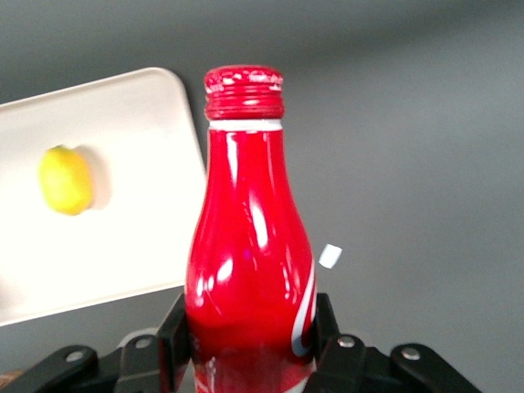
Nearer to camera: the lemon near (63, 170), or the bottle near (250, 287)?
The bottle is nearer the lens.

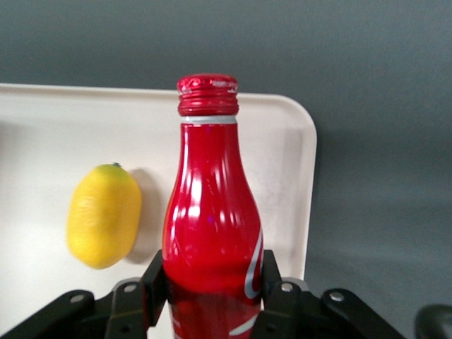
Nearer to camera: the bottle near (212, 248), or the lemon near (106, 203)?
The bottle is nearer the lens.

